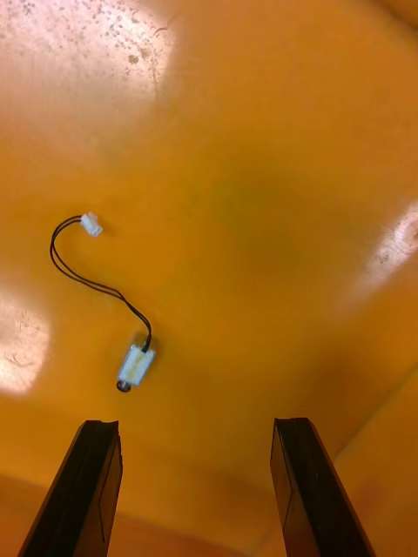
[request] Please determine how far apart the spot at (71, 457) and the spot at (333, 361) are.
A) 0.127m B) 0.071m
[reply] A
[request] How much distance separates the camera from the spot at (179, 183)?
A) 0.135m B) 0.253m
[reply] A
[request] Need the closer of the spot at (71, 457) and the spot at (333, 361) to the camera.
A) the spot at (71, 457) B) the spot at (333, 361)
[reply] A
